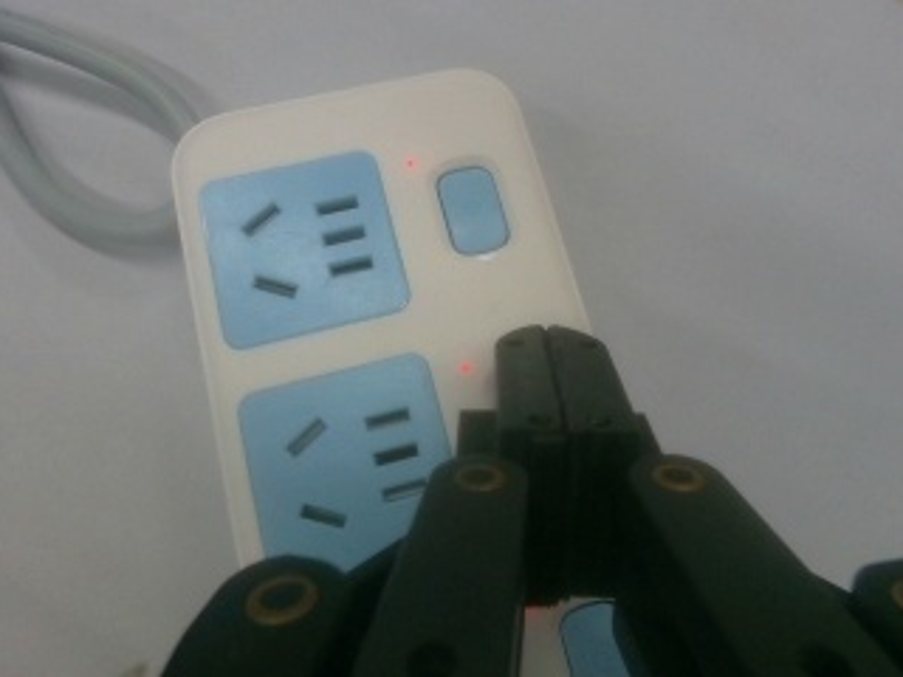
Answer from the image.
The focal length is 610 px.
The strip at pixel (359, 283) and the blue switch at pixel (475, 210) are 3cm apart.
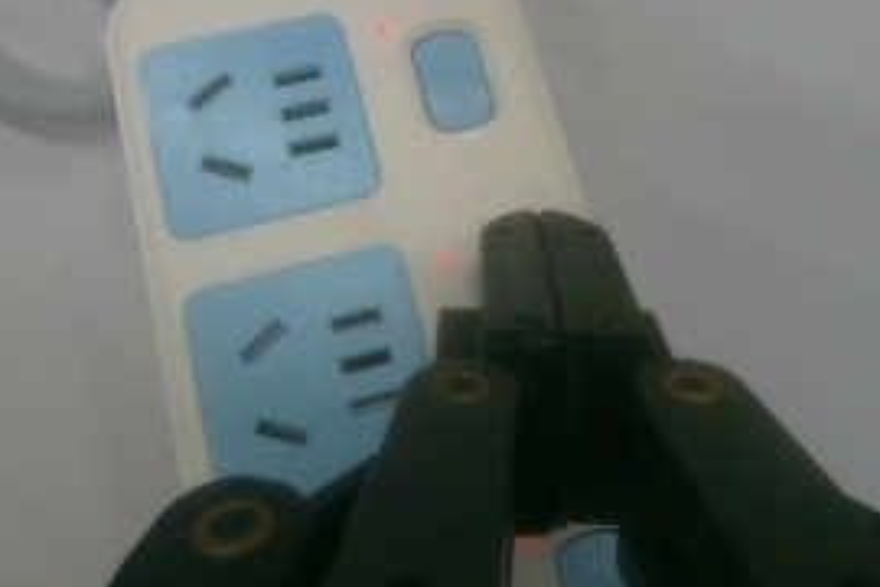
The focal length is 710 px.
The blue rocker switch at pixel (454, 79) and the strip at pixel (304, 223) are 3cm apart.
